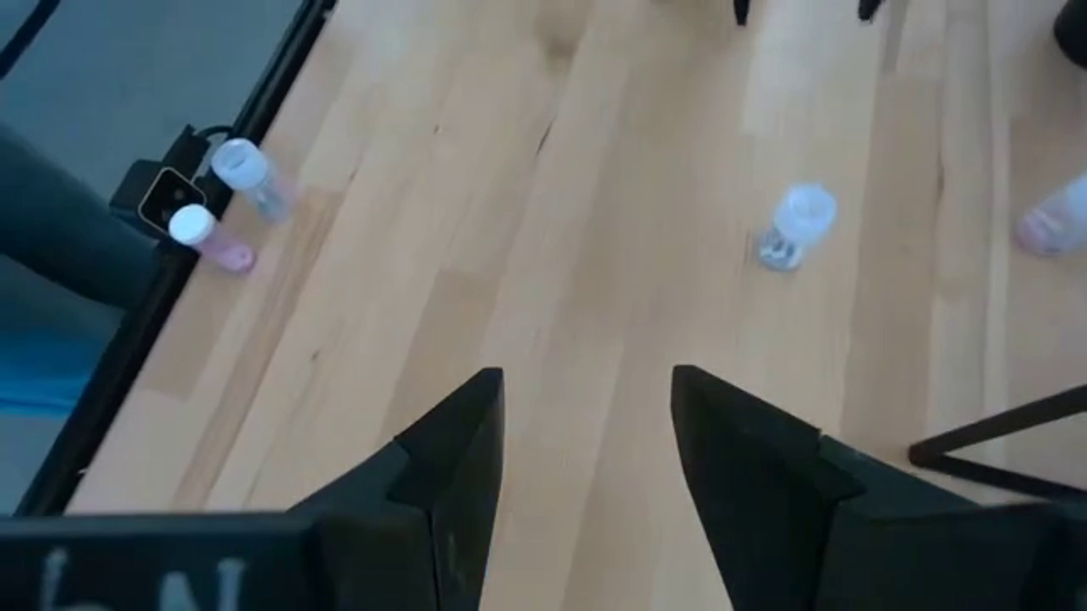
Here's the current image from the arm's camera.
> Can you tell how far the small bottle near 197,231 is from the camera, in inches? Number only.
14.0
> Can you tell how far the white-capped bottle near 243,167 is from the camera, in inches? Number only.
14.8
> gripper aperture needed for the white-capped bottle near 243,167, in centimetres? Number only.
2.8
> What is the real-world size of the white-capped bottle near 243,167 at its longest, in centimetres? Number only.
6.6
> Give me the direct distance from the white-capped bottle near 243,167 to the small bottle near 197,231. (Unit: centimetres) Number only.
5.4
